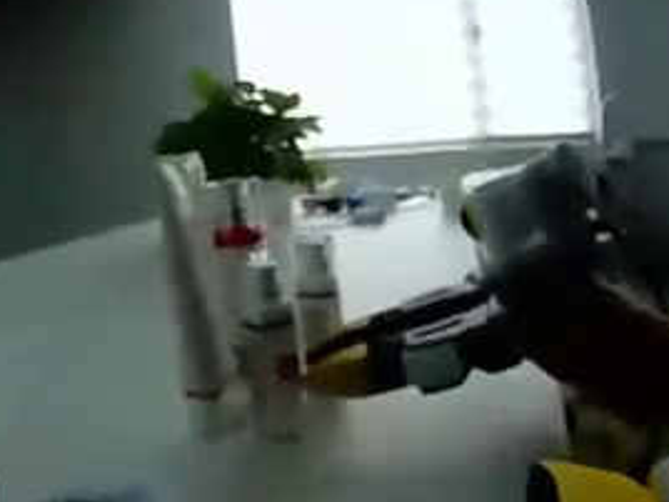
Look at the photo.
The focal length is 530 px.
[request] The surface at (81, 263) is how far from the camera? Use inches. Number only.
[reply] 38.8
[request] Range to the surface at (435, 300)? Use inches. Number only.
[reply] 13.0
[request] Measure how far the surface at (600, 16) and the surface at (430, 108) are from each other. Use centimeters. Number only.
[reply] 93.1
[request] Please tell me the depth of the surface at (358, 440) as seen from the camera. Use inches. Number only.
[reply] 12.7
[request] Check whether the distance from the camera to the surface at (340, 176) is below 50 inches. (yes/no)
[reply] No
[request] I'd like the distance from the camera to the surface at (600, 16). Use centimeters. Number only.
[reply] 199.3
